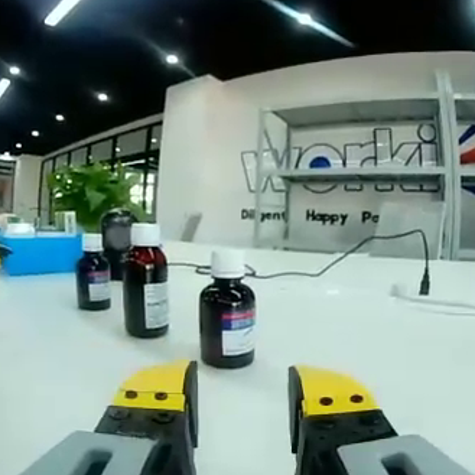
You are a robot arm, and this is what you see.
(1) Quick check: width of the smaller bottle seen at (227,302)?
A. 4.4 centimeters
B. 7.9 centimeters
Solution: A
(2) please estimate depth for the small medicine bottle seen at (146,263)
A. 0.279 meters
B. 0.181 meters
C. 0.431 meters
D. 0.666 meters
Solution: A
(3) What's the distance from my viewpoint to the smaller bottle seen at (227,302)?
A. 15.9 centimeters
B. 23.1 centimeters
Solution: B
